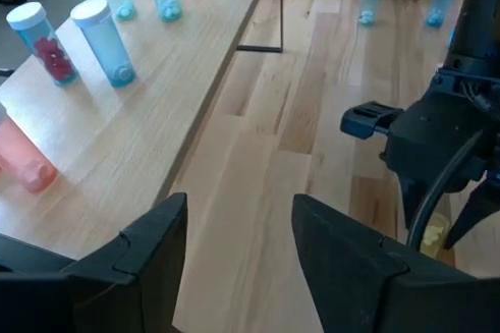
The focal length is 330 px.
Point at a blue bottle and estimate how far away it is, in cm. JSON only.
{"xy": [93, 12], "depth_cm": 21.7}
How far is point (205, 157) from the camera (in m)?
0.388
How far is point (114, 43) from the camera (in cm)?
23.8
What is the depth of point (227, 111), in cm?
42.8
